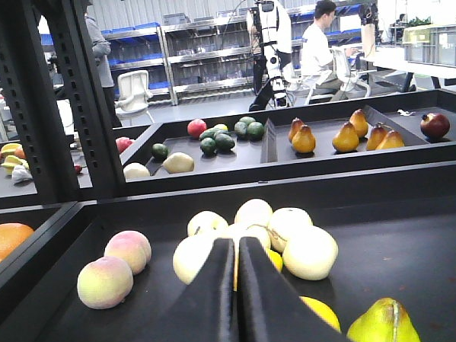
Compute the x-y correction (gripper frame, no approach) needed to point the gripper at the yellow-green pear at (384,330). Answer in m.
Right by 0.154 m / down by 0.217 m
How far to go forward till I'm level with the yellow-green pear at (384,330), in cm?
19.7 cm
